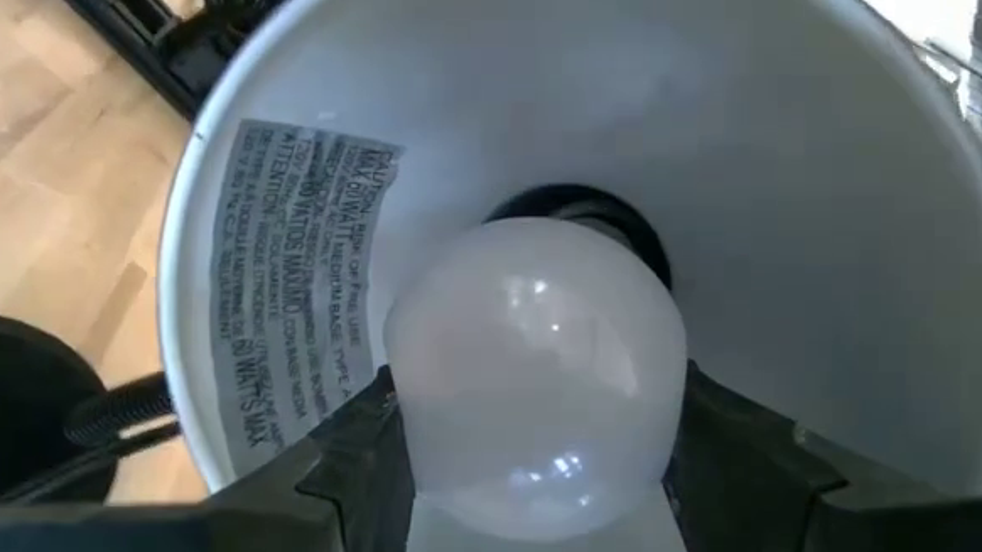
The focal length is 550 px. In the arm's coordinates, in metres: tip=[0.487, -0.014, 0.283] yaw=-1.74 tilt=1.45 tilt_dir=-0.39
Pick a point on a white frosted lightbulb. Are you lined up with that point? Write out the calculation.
White frosted lightbulb: at (535, 338)
Spot straight below the gripper: (533, 386)
Gap right in the image ≈ -0.021 m
Gap up in the image ≈ -0.014 m, after correcting for the viewing angle (in raw pixels, the point is above the landing spot)
Image right, in the arm's axes = (cos(yaw), sin(yaw)) = (cos(-1.74), sin(-1.74)) = (-0.168, -0.986)
Image up, in the arm's axes = (-sin(yaw), cos(yaw)) = (0.986, -0.168)
Move = gap right × image right + gap up × image up = -0.021 × (-0.168, -0.986) + (-0.014) × (0.986, -0.168) = (-0.010, 0.023) m
Target = tip + move = (0.487, -0.014) + (-0.010, 0.023) = (0.477, 0.009) m
Length of the move = √((-0.010)² + 0.023²) = 0.025 m
Lined up (within 0.02 m)? 0.025 ≥ 0.02, so no
